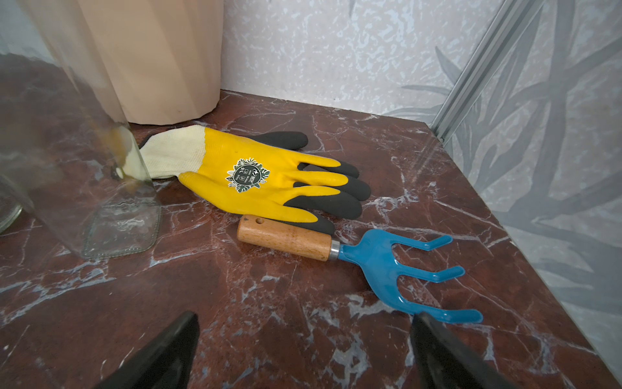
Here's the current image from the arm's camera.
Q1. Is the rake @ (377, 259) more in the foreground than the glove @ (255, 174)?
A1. Yes

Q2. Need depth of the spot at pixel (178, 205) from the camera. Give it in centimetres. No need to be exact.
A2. The spot at pixel (178, 205) sits about 21 centimetres away.

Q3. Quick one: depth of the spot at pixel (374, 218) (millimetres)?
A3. Around 243 millimetres.

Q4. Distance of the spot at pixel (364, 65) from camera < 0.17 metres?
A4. No

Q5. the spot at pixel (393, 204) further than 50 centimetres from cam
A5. No

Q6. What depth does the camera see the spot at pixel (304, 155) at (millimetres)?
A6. Depth: 241 millimetres.

